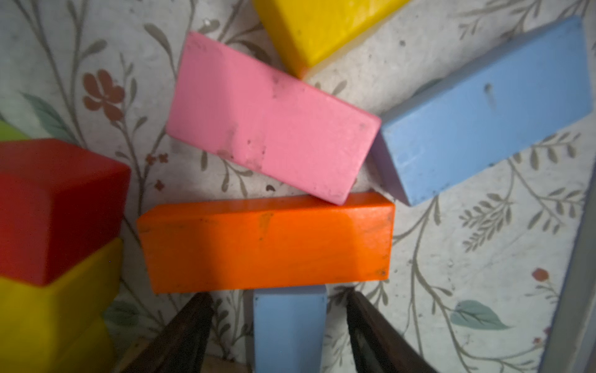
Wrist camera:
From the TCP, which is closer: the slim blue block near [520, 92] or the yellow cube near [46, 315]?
The yellow cube.
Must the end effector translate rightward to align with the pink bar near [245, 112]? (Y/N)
N
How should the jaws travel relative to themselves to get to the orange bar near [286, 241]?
Should be 0.0 inches right, 1.5 inches up and 0.2 inches back.
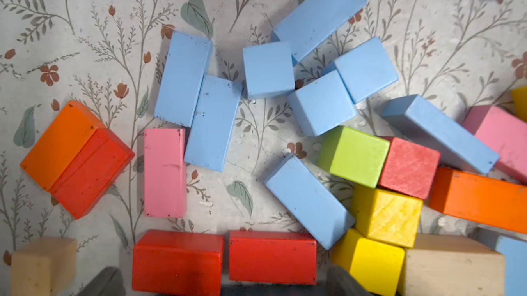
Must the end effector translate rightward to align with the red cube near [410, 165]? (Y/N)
Y
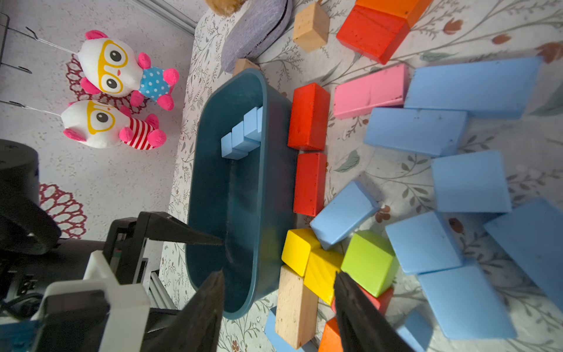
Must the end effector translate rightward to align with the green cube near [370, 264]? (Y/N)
Y
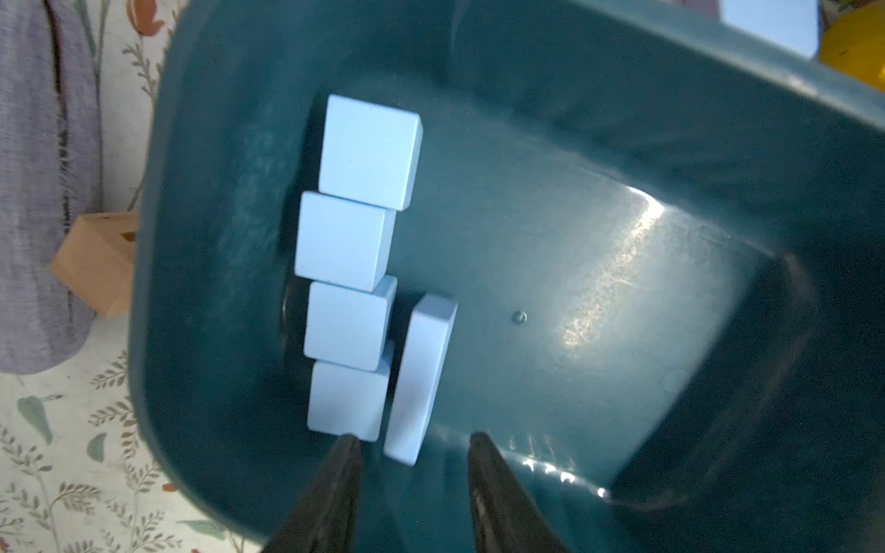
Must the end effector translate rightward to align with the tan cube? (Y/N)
N
